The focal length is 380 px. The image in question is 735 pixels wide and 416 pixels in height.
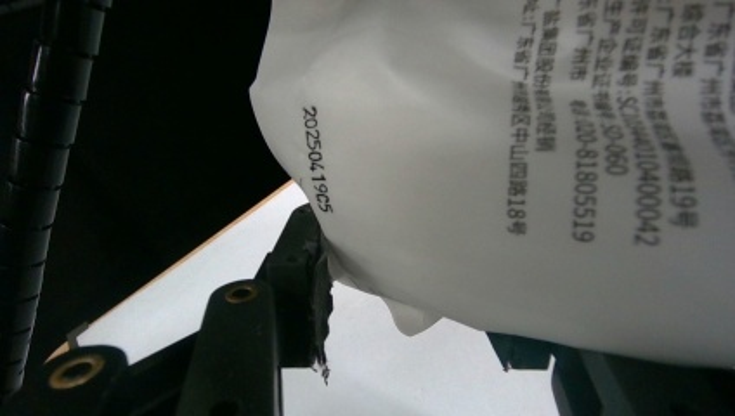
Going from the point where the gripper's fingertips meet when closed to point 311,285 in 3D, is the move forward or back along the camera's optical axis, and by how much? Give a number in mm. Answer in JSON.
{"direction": "back", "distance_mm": 31}

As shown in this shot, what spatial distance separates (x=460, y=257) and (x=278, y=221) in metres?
0.356

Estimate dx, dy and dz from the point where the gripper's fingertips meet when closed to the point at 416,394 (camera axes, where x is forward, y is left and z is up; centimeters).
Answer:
(8.5, -1.8, -9.2)

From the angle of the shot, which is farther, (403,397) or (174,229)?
(174,229)

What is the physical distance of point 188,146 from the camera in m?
0.973

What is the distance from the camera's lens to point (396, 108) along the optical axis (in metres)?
0.064

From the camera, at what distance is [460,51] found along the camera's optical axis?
0.206 feet

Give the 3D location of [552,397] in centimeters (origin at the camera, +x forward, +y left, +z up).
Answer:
(17.4, -8.6, -8.9)

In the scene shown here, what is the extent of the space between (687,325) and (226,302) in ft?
0.244

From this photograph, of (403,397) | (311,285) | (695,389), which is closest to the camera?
(695,389)

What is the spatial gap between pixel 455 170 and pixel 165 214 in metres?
1.018

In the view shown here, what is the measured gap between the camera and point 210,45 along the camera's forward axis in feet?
3.279

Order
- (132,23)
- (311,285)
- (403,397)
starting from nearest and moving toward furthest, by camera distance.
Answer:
1. (311,285)
2. (403,397)
3. (132,23)

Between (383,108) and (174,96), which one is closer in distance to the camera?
(383,108)

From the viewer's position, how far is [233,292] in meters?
0.075

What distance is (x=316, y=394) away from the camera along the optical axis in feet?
0.711

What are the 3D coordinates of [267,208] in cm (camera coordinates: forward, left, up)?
(43.5, 11.4, -0.2)

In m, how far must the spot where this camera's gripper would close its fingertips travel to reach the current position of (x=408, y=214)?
0.044

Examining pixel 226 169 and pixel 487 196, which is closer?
pixel 487 196

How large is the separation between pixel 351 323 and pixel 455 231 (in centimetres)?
20.3

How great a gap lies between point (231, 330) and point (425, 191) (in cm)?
4.1

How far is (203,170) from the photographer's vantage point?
3.258ft

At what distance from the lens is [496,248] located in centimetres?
6.2

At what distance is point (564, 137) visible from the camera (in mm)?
56

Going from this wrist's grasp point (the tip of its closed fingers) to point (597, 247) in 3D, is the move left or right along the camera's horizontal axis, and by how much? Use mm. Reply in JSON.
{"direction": "right", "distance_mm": 25}

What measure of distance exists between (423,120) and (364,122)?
0.011m

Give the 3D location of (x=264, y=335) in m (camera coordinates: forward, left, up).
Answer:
(0.063, 0.017, -0.021)
